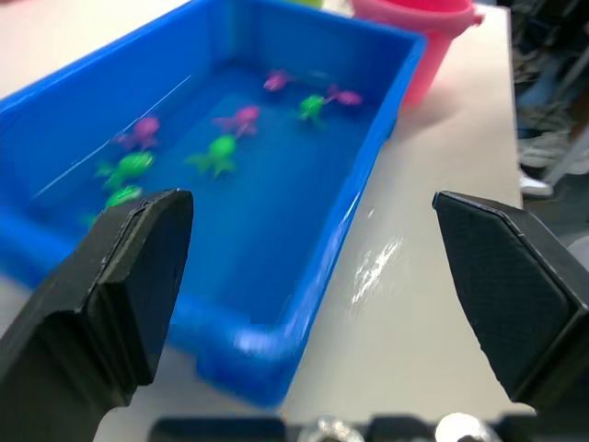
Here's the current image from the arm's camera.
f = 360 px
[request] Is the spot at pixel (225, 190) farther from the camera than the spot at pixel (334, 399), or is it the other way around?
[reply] It would be the spot at pixel (225, 190).
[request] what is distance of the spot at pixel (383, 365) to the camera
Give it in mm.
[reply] 194 millimeters or so.
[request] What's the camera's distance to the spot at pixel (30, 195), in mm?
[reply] It's roughly 222 millimeters from the lens.
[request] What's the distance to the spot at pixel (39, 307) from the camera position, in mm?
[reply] The camera is 54 millimeters from the spot at pixel (39, 307).
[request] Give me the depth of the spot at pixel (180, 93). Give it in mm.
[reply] About 313 millimeters.
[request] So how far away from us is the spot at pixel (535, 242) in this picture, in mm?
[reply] The spot at pixel (535, 242) sits about 66 millimeters away.
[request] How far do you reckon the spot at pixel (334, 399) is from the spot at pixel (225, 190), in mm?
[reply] I'd say 152 millimeters.
